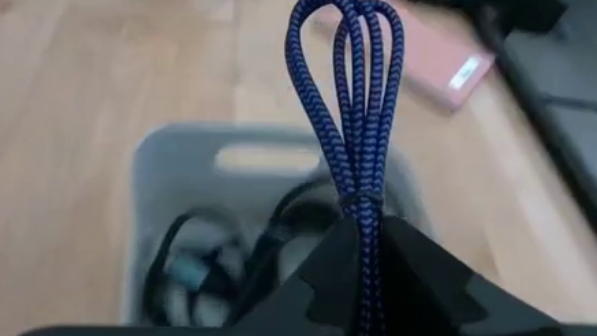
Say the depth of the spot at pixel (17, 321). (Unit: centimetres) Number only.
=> 21.1
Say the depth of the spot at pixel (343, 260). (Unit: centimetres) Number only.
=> 8.0
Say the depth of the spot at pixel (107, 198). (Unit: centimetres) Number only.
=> 26.3
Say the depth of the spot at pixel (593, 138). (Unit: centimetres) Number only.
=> 219.3
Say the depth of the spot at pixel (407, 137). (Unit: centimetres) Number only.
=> 37.1
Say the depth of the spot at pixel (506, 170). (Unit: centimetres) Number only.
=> 37.7
